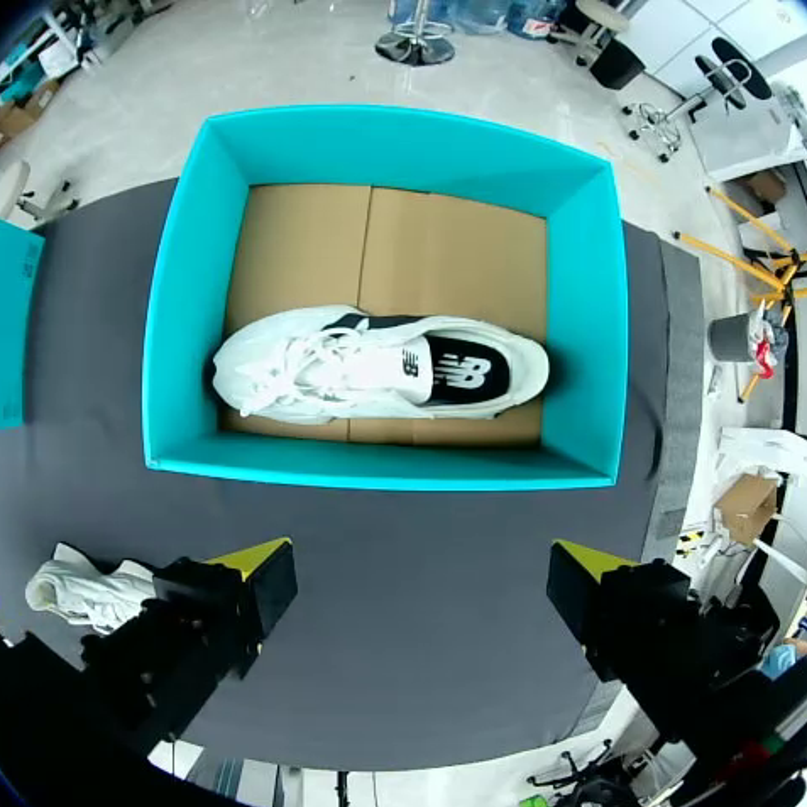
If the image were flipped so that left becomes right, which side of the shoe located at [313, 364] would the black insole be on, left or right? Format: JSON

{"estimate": "left"}

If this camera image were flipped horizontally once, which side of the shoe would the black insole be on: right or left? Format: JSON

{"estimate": "left"}

